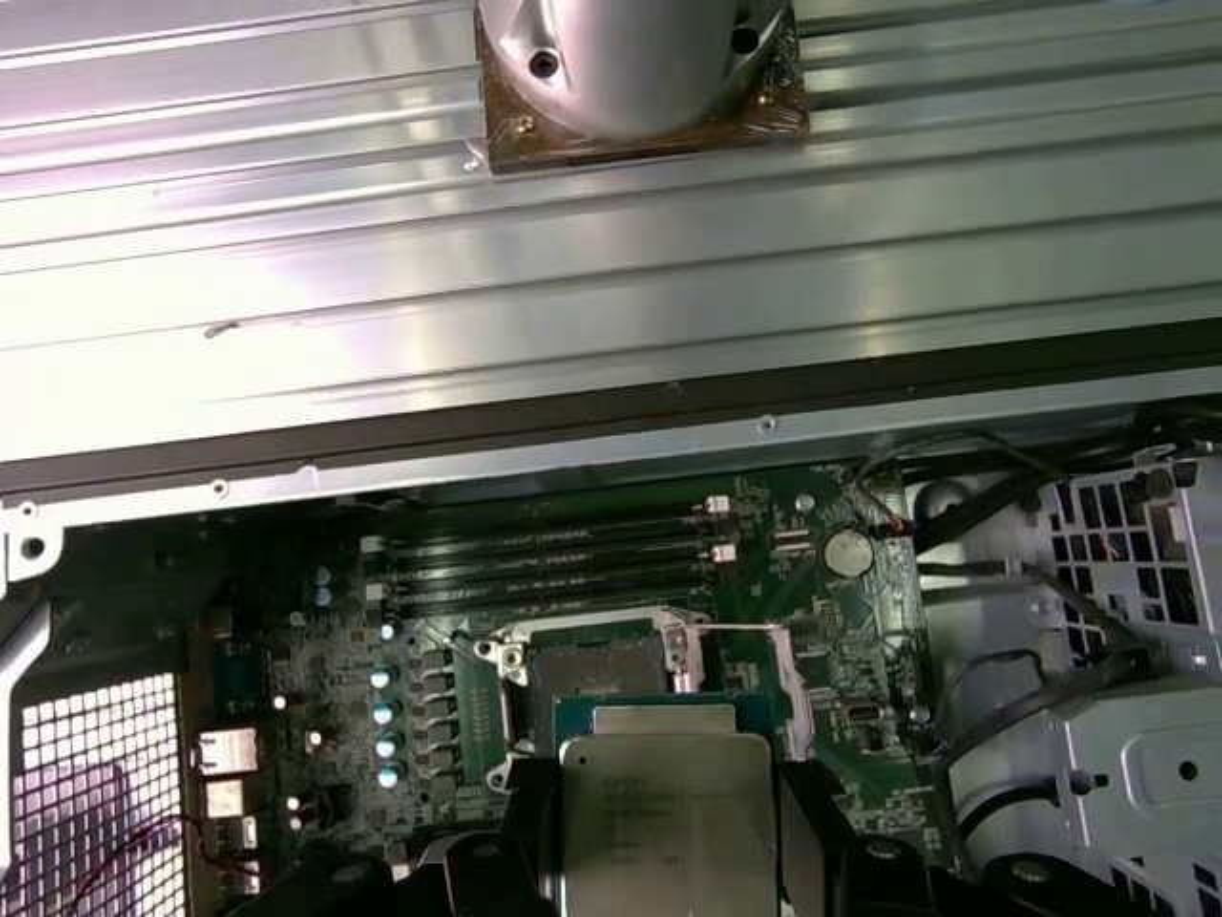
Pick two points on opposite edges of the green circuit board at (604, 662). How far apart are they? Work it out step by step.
True span ~ 28.3 cm
Opposite edges: (273, 662), (925, 662)
Span in the image = 925 - 273 = 652 px
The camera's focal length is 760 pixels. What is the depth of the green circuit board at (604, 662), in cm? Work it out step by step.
Depth = focal length * true span / span in the image = 760 * 28.3 / 652 = 33.0 cm
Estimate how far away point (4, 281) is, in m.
0.38
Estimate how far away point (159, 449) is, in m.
0.19
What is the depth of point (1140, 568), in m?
0.28
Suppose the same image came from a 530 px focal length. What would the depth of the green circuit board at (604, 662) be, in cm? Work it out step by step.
Depth = focal length * true span / span in the image = 530 * 28.3 / 652 = 23.0 cm
